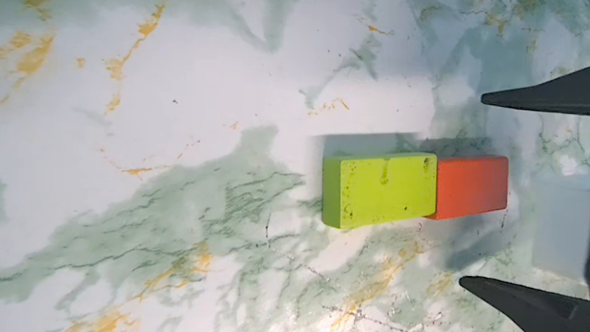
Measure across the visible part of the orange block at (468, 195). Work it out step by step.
Actual size ~ 3.0 cm
Edge pixels: (468, 158), (468, 216)
Size in pixels = 216 - 158 = 58 px
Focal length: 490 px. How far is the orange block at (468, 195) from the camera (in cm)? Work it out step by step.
Depth = focal length * actual size / size in pixels = 490 * 3.0 / 58 = 25.3 cm
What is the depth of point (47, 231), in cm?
16.4
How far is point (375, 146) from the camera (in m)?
0.25
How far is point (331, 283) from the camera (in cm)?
23.5
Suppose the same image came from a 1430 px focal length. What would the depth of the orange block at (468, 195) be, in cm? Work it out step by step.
Depth = focal length * actual size / size in pixels = 1430 * 3.0 / 58 = 74.0 cm
